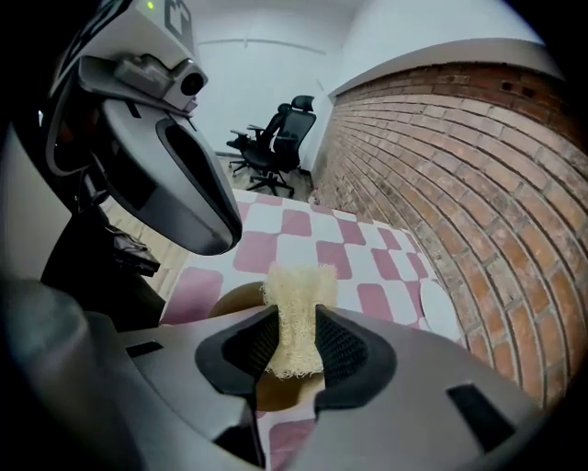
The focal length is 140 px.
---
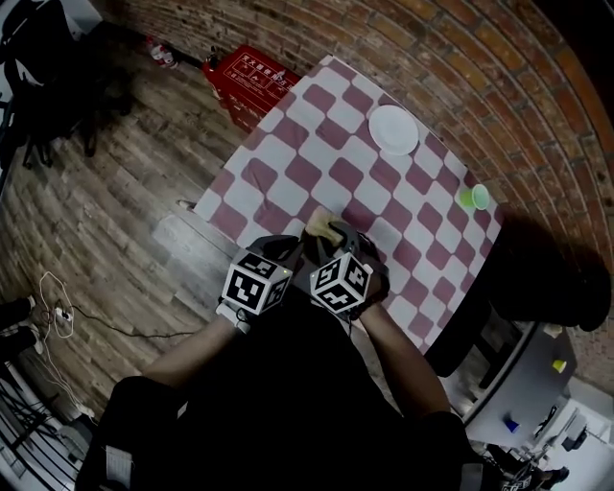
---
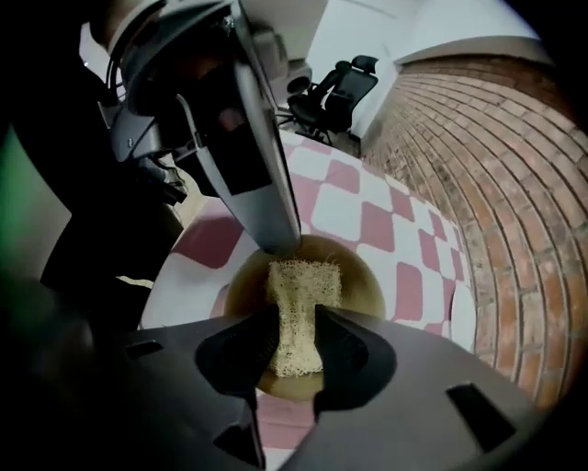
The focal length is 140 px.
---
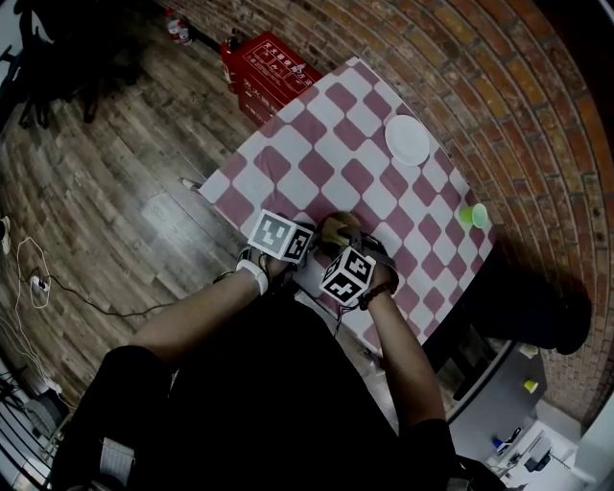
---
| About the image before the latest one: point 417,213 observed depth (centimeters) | 25.0 |
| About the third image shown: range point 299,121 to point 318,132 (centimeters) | 31.1 |
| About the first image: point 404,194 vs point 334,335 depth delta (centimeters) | 40.6 |
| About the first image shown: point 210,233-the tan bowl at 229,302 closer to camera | point 210,233 |
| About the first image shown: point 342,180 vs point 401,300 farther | point 342,180 |
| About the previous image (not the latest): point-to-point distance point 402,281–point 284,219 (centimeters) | 20.1 |
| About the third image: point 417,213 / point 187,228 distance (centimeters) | 41.4 |
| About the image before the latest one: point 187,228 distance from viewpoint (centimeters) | 14.3 |
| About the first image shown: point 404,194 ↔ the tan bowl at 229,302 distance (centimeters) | 67.6 |
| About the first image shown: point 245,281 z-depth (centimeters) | 18.6 |
